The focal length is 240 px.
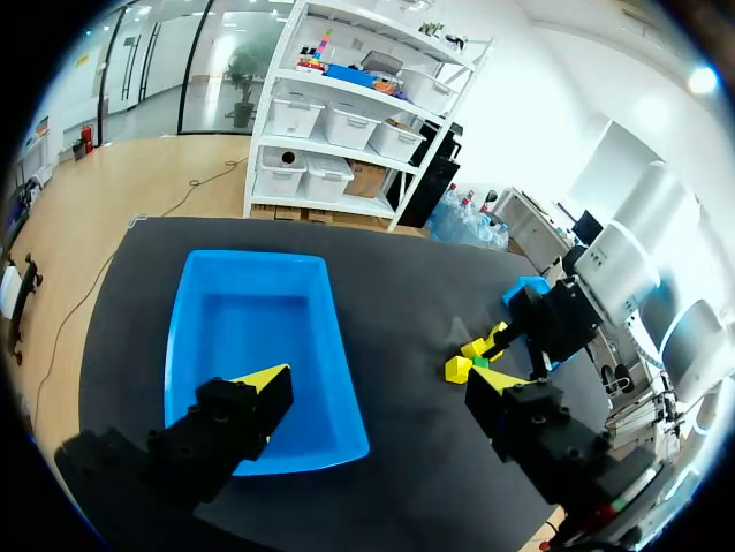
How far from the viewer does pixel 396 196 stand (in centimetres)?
192.0

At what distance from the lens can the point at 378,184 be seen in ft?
5.622

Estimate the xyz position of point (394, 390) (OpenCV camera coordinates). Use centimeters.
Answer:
(3.4, 14.6, 28.5)

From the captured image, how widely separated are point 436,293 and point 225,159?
224.5 cm

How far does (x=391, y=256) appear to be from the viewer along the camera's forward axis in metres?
0.470

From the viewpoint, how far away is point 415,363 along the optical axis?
324mm

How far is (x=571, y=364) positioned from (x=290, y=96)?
1.844 m

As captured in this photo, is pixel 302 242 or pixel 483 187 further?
pixel 483 187

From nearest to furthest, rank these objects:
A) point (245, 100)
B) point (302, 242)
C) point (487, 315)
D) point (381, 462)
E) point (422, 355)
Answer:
1. point (381, 462)
2. point (422, 355)
3. point (302, 242)
4. point (487, 315)
5. point (245, 100)

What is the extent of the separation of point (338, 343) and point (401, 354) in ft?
0.438

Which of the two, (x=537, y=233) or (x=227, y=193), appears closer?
(x=227, y=193)

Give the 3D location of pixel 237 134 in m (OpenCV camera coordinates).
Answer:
(-1.537, -1.661, 2.195)

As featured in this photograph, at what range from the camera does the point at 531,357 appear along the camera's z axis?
0.234 metres

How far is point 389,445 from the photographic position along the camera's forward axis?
0.759 ft

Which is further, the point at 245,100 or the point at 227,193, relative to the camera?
the point at 245,100

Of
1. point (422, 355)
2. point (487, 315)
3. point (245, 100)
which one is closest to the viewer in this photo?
point (422, 355)

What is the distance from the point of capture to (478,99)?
1.637m

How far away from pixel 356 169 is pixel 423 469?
5.450ft

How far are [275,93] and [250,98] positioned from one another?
1.403 m

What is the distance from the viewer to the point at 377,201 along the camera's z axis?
181.8 centimetres

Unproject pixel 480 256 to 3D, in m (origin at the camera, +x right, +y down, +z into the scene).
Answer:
(0.323, -0.057, 0.638)

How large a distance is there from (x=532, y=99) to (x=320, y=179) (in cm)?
241.6

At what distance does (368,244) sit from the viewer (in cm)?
46.5
